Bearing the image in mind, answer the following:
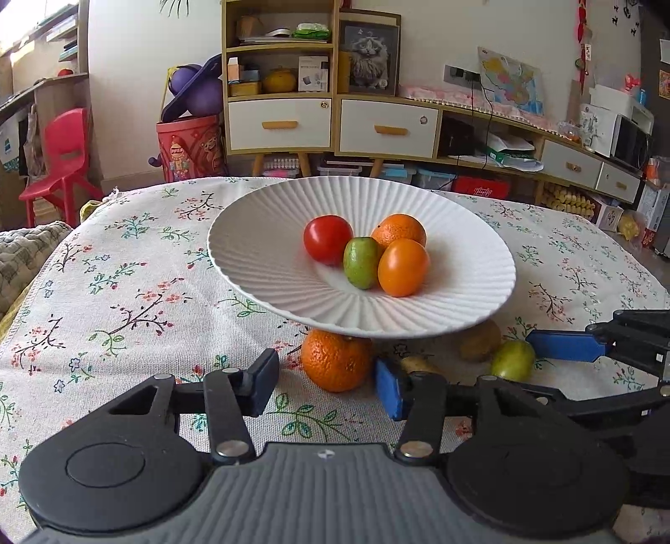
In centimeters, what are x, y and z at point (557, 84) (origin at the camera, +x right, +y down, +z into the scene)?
(122.5, -107.2, 104.1)

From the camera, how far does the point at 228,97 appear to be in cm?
89.0

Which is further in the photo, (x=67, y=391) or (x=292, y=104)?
(x=292, y=104)

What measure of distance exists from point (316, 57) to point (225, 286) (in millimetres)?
1100

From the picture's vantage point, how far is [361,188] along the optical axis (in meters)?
0.287

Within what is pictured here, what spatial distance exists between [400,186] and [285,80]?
99.8 centimetres

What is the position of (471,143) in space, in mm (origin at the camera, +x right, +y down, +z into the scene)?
(592, -586, 1080)

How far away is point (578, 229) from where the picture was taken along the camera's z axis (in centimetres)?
36.8

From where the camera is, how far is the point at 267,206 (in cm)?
24.8

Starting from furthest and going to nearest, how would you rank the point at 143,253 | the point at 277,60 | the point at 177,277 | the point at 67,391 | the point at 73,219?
the point at 277,60 → the point at 73,219 → the point at 143,253 → the point at 177,277 → the point at 67,391

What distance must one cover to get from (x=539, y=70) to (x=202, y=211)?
1.740m

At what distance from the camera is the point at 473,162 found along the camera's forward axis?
108.3cm

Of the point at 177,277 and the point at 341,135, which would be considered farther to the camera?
the point at 341,135

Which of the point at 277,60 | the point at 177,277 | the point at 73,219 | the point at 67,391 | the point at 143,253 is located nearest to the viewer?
the point at 67,391

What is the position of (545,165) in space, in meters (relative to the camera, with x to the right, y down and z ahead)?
(0.990, -0.545, 1.074)

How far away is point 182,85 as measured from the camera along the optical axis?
2.845ft

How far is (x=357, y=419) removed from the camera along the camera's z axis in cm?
13.9

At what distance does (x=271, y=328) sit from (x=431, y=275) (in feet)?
0.379

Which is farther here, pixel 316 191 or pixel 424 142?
pixel 424 142

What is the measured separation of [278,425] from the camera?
5.30 inches

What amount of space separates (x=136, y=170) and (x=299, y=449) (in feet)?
5.310

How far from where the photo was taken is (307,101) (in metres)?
0.928

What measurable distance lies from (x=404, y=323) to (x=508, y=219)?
321mm
